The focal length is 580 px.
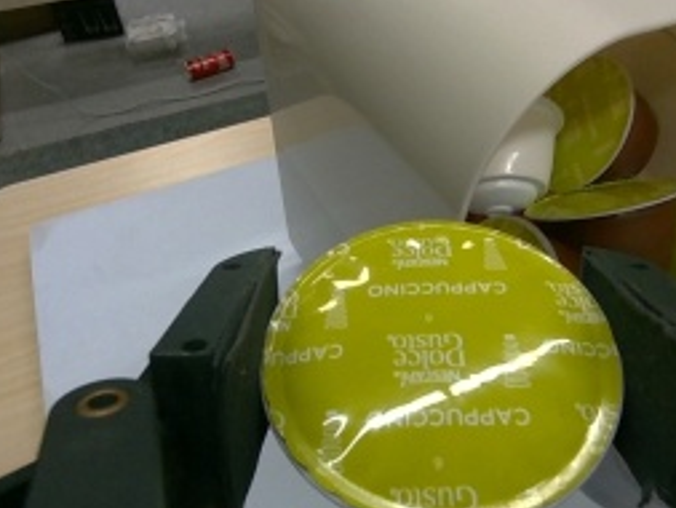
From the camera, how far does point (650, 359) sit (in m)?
0.076

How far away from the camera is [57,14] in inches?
73.99

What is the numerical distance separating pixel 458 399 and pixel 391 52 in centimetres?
11.1

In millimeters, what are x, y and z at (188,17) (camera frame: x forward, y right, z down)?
(1973, -497, -792)

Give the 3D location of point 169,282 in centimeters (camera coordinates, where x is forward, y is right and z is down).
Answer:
(36.0, -10.1, 1.7)

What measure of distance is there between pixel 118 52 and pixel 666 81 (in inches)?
75.64

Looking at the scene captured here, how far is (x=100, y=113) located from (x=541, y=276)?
1729 millimetres

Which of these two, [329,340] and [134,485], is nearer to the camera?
[134,485]

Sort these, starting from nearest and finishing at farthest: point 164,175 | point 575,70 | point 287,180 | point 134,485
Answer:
point 134,485 → point 575,70 → point 287,180 → point 164,175

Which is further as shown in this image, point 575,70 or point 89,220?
point 89,220

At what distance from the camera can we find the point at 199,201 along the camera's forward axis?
16.06 inches

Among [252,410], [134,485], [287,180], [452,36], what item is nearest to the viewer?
[134,485]

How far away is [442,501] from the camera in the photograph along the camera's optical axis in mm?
74

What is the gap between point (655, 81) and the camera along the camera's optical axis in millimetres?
209

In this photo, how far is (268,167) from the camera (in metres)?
0.431

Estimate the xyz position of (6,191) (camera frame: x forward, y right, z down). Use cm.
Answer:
(45.3, -24.7, -4.7)

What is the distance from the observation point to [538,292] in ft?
0.294

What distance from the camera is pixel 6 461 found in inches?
12.24

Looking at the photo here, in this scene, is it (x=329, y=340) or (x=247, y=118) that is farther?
(x=247, y=118)

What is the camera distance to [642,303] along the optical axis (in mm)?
80

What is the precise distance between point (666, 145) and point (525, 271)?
164mm

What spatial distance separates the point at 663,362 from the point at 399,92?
10.6 centimetres

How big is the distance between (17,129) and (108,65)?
349 millimetres
